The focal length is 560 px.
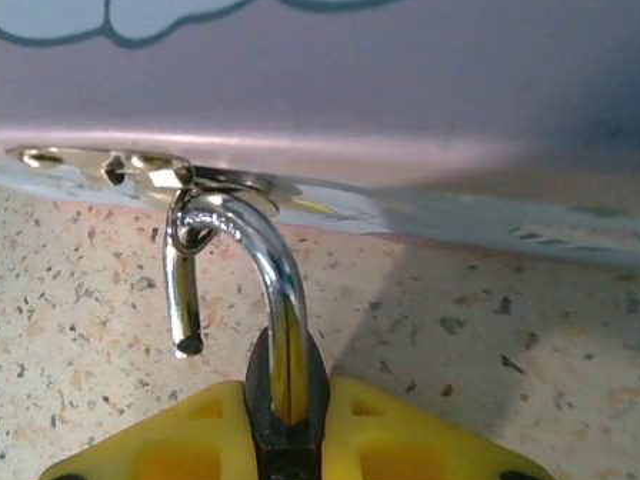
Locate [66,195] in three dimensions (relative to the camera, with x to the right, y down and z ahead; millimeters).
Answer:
(-60, -11, 128)

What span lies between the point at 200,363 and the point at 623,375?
81mm

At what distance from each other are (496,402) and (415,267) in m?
0.027

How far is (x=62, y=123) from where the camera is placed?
0.062 meters

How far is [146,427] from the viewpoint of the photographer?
0.076 m

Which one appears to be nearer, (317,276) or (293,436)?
(293,436)

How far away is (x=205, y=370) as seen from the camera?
123 mm

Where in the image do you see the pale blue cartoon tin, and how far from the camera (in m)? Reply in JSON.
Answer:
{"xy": [423, 45], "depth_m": 0.046}

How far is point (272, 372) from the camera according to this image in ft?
0.277

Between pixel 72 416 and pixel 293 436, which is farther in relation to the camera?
pixel 72 416

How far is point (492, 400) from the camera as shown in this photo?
101mm

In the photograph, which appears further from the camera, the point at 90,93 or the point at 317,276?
the point at 317,276

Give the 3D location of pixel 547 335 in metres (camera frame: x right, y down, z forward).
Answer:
(0.039, 0.016, 0.100)

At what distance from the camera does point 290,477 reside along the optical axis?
8.0 cm

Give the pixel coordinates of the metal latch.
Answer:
(130, 166)

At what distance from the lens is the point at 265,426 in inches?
3.05

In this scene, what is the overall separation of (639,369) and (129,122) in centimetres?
8.7

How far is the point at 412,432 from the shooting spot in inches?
2.99
